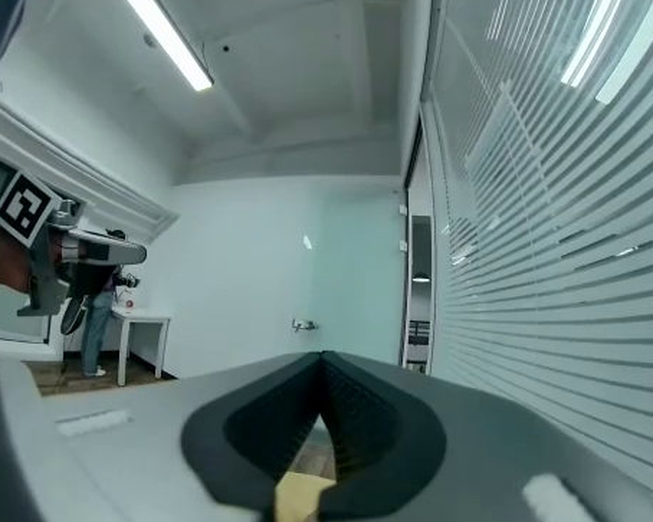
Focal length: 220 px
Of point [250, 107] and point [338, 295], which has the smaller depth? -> point [338, 295]
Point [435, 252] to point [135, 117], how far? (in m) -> about 3.49m
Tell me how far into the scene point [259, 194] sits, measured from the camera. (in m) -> about 2.20m
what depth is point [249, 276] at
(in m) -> about 2.01m
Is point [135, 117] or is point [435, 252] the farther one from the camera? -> point [135, 117]
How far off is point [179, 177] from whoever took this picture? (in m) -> about 2.70m
